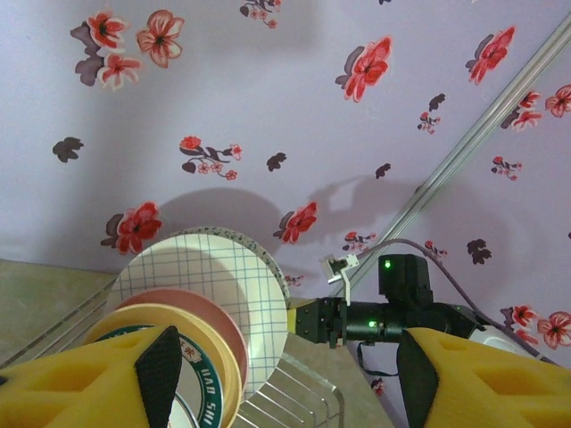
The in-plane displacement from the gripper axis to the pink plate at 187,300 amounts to 122mm to the left and 221mm down.
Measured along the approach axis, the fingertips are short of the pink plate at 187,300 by 242mm.
